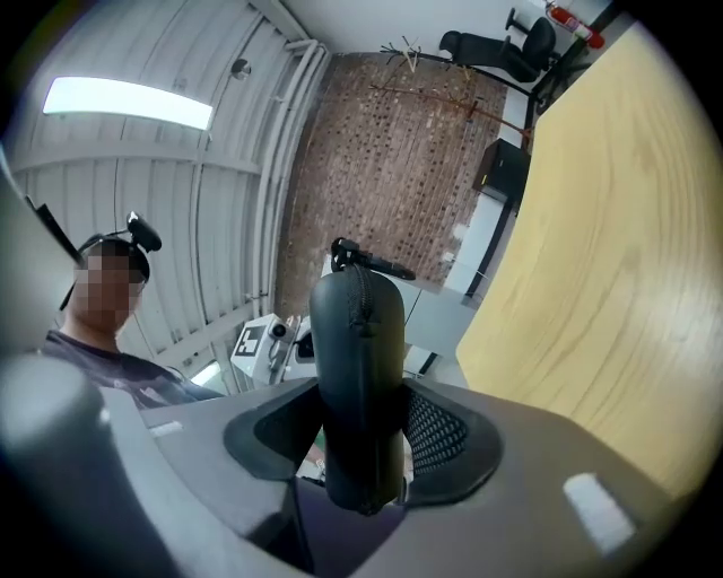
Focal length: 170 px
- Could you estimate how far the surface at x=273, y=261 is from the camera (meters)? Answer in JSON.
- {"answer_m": 2.117}
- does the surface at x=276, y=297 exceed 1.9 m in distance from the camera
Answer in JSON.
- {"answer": true}
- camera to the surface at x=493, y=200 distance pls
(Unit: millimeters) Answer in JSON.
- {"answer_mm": 1353}
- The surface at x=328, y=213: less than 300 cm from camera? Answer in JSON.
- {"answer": true}
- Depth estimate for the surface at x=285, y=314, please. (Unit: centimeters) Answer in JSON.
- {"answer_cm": 257.4}
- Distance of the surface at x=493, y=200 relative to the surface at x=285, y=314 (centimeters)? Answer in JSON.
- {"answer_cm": 309.1}
